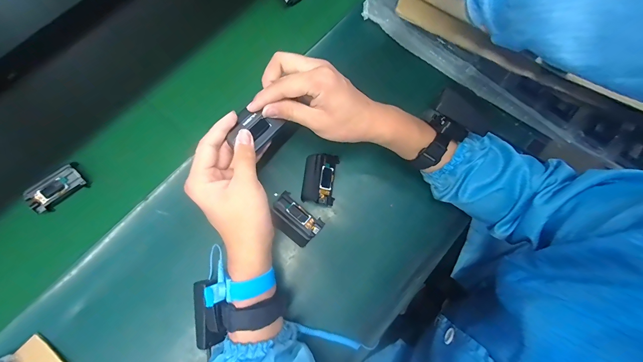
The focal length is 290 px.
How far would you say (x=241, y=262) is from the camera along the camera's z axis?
304 mm

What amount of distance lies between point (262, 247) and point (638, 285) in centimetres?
31.5

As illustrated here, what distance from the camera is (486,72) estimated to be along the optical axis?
1.451ft

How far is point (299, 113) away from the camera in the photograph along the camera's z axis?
1.103 feet

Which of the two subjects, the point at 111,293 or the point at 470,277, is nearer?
the point at 111,293

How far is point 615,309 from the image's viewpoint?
0.693ft

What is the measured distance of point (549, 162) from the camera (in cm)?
38.4

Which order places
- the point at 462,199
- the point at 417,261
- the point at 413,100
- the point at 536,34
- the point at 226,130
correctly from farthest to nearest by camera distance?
the point at 413,100 → the point at 417,261 → the point at 462,199 → the point at 226,130 → the point at 536,34

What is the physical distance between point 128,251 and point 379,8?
0.51 m

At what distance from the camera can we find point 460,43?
15.45 inches

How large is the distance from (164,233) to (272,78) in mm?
254

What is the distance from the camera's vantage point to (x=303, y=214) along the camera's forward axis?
1.290ft

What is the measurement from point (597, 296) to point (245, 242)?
305mm

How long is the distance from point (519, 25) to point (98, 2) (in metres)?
0.74

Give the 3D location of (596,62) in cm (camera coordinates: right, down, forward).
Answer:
(21.4, -9.2, 22.7)

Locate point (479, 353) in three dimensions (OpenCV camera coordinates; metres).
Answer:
(0.151, 0.166, 0.281)

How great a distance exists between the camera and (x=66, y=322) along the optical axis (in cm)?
36.5

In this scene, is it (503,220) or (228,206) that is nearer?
(228,206)

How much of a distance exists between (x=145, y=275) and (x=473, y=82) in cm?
55.0

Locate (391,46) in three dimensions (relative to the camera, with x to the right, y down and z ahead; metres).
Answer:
(0.112, -0.214, 0.466)

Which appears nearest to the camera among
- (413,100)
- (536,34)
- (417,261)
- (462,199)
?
(536,34)

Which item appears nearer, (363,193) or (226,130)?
(226,130)

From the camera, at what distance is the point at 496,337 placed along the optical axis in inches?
10.96
